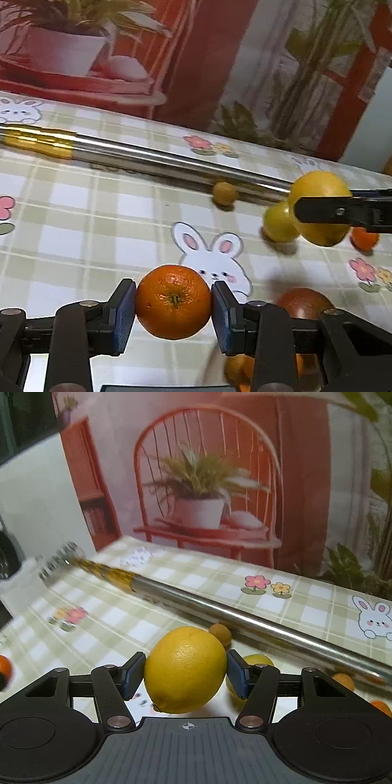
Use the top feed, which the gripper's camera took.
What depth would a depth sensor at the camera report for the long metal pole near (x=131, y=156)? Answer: 15.5 in.
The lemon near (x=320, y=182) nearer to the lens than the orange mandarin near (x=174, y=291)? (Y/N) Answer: N.
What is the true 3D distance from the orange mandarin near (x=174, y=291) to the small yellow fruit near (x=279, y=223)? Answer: 9.7 in.
